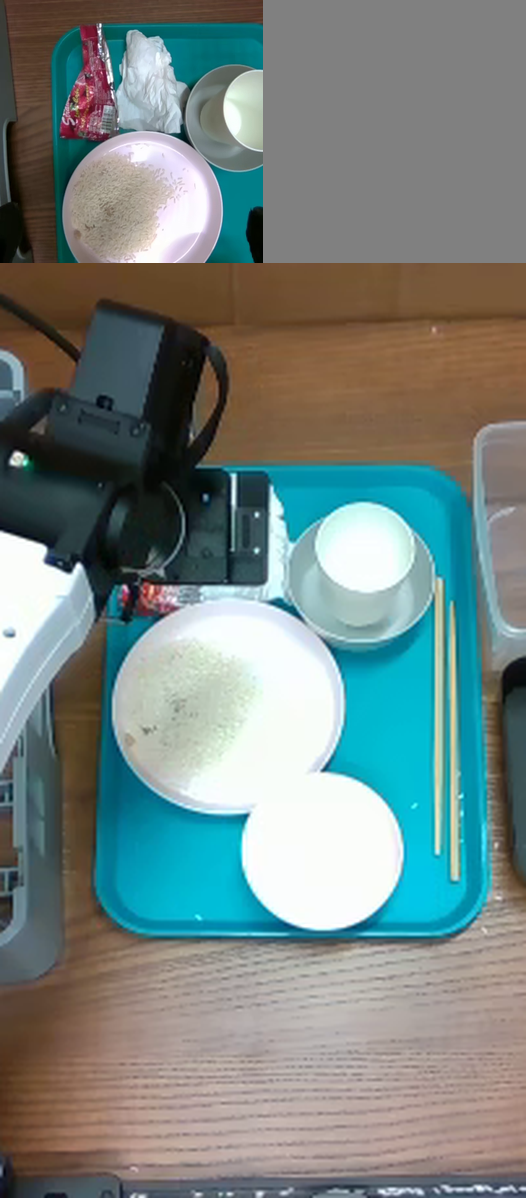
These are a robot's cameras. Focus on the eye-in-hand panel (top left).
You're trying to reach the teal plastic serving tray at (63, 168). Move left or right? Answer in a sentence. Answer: Relative to the end effector, the teal plastic serving tray at (63, 168) falls on the left.
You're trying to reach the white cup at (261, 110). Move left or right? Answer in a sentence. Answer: Relative to the end effector, the white cup at (261, 110) falls on the right.
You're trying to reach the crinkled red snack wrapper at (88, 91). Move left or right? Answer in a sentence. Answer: Relative to the end effector, the crinkled red snack wrapper at (88, 91) falls on the left.
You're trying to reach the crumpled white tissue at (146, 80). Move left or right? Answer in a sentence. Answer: Relative to the end effector, the crumpled white tissue at (146, 80) falls on the right.
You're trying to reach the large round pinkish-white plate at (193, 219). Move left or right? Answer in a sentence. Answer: Relative to the end effector, the large round pinkish-white plate at (193, 219) falls on the right.
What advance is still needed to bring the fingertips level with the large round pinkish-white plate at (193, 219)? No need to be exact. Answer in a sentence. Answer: The approach-axis offset between the TCP and the large round pinkish-white plate at (193, 219) is 15 cm.
